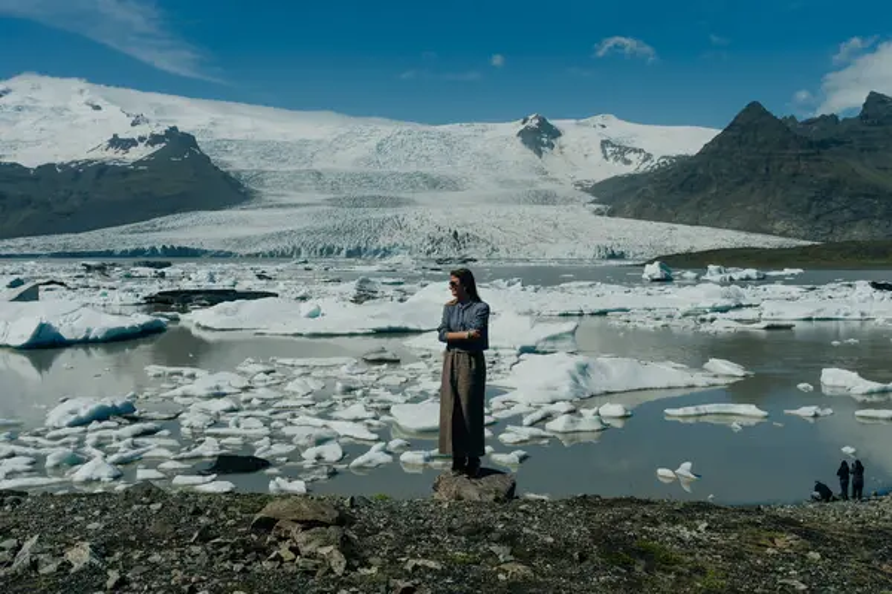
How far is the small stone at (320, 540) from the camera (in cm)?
414.1
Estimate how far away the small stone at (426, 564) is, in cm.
396.1
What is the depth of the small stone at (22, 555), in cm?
389.4
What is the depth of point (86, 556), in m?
3.854
